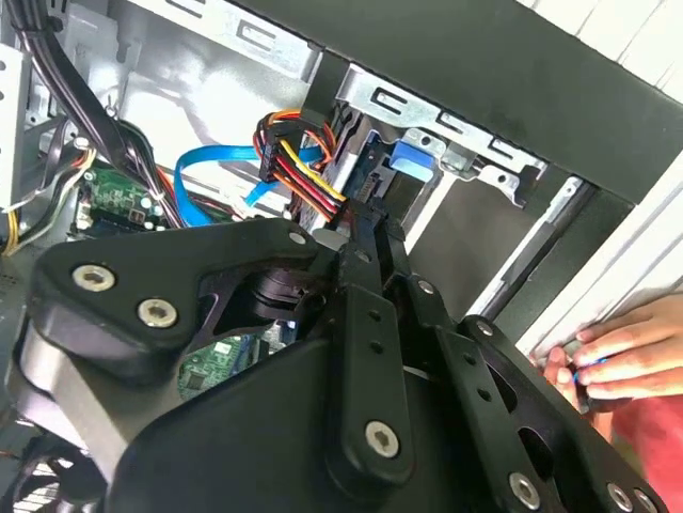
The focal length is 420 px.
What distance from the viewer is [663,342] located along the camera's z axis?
0.367 metres

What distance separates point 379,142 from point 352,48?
0.047 meters

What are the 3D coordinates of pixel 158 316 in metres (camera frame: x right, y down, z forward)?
(-0.031, 0.011, 0.071)

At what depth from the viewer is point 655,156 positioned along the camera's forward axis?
0.152 metres

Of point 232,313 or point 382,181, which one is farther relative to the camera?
point 382,181

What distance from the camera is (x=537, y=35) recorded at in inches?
5.12

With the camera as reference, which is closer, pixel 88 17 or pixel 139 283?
pixel 139 283

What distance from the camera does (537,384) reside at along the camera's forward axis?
10.6 centimetres

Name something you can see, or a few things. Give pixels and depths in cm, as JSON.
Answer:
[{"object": "disk", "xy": [411, 161], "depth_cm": 16.0}]

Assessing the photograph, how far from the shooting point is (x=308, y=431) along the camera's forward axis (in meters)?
0.069

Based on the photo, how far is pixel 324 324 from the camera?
97 millimetres

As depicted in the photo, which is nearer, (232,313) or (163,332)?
(163,332)

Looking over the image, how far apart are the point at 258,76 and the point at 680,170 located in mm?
347

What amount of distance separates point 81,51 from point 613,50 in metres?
0.344

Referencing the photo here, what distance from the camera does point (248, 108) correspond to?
30.6cm

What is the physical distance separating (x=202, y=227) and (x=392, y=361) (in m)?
0.053

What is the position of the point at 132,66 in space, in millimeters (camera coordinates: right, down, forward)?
(-115, -104, 233)

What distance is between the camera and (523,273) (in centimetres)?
18.0
